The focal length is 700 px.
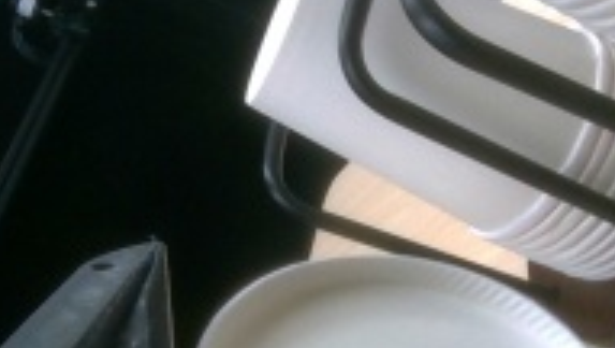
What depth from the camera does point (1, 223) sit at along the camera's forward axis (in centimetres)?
134.2

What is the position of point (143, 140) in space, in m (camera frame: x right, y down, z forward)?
(-0.337, -0.067, 1.474)

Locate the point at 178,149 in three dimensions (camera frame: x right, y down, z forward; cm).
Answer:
(-26.7, -4.8, 148.5)

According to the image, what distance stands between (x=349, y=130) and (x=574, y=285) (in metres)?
0.105

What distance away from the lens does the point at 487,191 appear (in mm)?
206

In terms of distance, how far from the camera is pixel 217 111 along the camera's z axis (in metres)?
1.527

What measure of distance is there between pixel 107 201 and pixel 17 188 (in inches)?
6.61

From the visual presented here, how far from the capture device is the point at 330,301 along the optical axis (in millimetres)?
106

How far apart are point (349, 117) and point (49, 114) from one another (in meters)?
1.351

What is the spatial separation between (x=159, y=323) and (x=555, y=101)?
10.3cm

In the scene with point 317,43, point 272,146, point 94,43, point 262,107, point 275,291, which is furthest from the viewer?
point 94,43

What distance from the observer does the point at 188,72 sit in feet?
5.061

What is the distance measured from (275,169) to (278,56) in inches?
2.30

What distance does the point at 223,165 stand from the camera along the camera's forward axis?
4.908ft

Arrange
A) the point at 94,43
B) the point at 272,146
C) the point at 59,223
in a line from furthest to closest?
the point at 94,43 > the point at 59,223 > the point at 272,146

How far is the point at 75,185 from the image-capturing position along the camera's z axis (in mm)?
1409

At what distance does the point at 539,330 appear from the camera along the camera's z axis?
4.04 inches

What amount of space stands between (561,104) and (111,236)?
131.8 centimetres

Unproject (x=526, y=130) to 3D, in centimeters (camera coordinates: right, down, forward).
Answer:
(6.1, -1.2, 19.6)

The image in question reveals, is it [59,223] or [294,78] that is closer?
[294,78]

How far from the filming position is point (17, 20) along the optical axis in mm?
1472

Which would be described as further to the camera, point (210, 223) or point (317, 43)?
point (210, 223)

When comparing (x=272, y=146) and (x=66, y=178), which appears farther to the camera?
(x=66, y=178)
